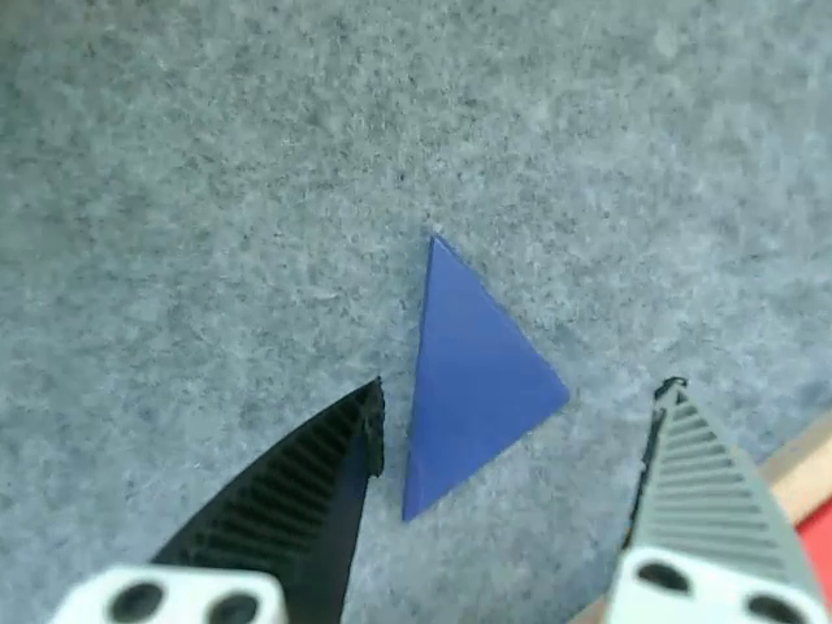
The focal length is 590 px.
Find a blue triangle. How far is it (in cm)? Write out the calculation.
Pixel: (473, 376)
Endpoints: (415, 378), (568, 394)
Apparent span = √((568 - 415)² + (394 - 378)²) = 154 px
Physical span ≈ 3.5 cm
Depth = focal length · physical span / apparent span = 590 · 3.5 / 154 = 13.4 cm
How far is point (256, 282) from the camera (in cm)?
14.2
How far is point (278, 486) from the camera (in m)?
0.095
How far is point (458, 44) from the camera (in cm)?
13.4
